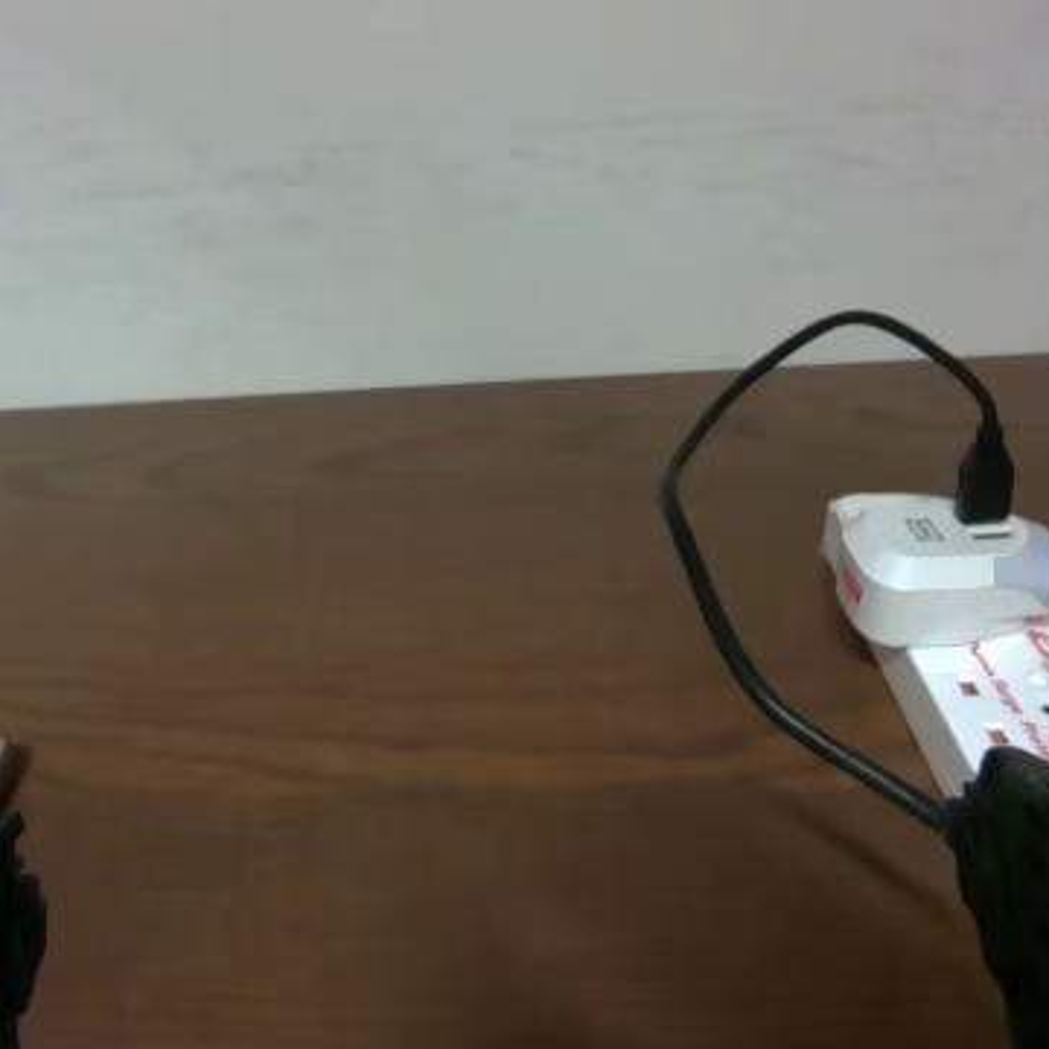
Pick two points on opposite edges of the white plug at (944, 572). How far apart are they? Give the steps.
Physical size ≈ 5.2 cm
Opposite edges: (944, 499), (944, 642)
Size in pixels = 642 - 499 = 143 px
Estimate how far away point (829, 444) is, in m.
0.50
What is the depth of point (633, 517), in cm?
45.8
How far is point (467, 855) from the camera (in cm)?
29.6
